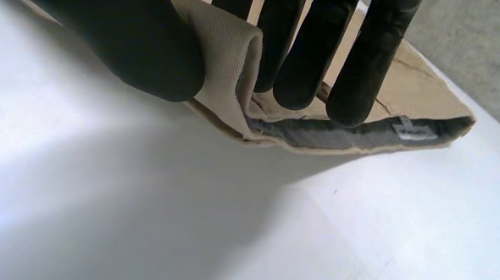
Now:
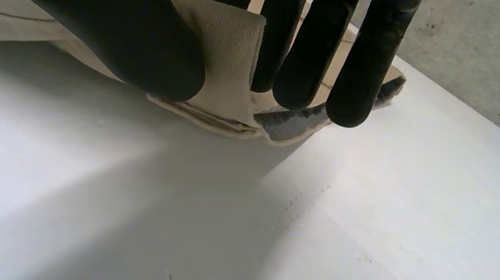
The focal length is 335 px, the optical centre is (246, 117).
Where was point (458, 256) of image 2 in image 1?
out of view
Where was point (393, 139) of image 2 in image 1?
[460, 197]
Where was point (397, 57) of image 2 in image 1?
[460, 90]
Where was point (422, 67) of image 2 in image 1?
[488, 105]
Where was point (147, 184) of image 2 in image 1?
[204, 244]
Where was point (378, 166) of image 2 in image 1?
[445, 232]
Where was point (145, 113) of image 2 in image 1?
[205, 152]
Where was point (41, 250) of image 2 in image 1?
out of view
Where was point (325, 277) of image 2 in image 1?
out of view
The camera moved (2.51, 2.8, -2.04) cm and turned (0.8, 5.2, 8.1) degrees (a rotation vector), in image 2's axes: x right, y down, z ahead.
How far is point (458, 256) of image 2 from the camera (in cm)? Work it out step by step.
In image 1: out of view, so can't triangulate
Depth ≈ 23.1 cm
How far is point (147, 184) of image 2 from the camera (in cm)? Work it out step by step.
In image 1: (204, 244)
Lens distortion: small
Without the rotation = (204, 244) rotated by (-0.8, -5.2, -8.1) degrees = (192, 258)
Shift in y = 258 - 184 = 74 px
Pixels from centre = 258 - 117 = 141 px
Depth = (focal length · move down - pixels from centre · move ahead) / shift = (335 · 2.8 - 141 · (-2.04)) / 74 = (938 - (-287.64)) / 74 = 1225.64 / 74 = 16.6 cm
